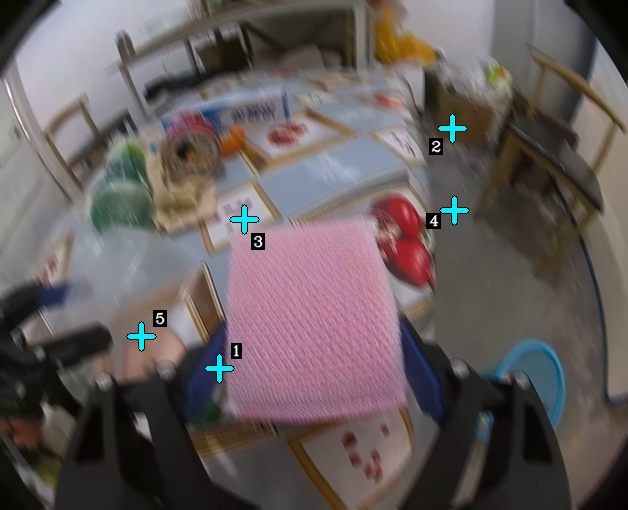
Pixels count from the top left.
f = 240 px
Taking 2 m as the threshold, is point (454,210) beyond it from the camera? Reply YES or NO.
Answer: NO.
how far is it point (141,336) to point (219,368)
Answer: Approximately 0.111 m.
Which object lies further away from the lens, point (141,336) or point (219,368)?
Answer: Point (141,336).
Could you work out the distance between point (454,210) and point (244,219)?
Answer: Approximately 0.870 m.
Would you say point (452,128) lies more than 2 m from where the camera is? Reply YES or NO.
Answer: NO.
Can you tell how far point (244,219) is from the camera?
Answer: Approximately 0.198 m.
